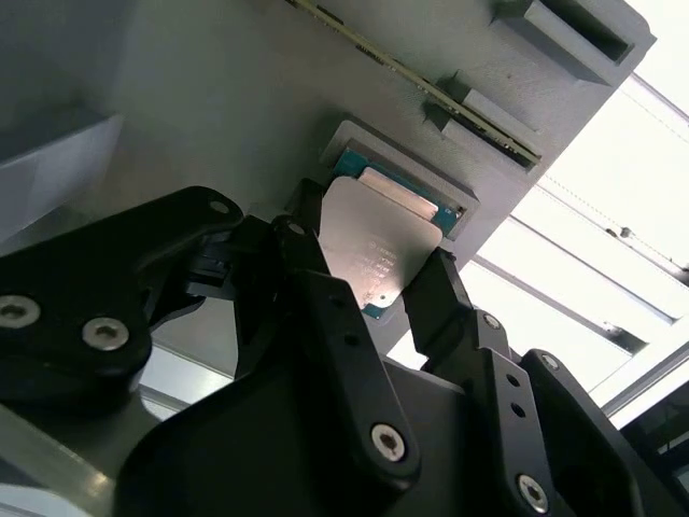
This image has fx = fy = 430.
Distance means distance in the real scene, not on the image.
### How far is the spot at pixel column 174, row 248 away from the spot at pixel column 378, row 157?
7.9 cm

### What's the depth of the spot at pixel column 484, row 288 in this frame?
19.1 cm

### Estimate how far the spot at pixel column 484, row 288 lies from the spot at pixel column 155, row 275 in the physical scene.
14.6 cm

